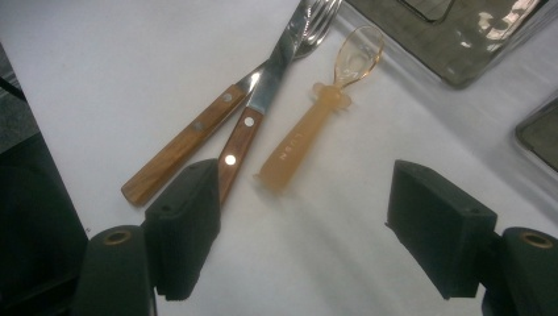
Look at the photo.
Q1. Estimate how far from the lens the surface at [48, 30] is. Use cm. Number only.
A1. 24.3

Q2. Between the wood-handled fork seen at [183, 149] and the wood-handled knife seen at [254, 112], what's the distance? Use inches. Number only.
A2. 2.0

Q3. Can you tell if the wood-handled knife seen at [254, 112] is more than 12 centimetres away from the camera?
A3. yes

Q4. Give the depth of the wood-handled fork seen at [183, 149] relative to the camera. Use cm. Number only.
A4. 17.8

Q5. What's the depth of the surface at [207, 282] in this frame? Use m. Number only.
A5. 0.160

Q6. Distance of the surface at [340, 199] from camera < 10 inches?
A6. yes

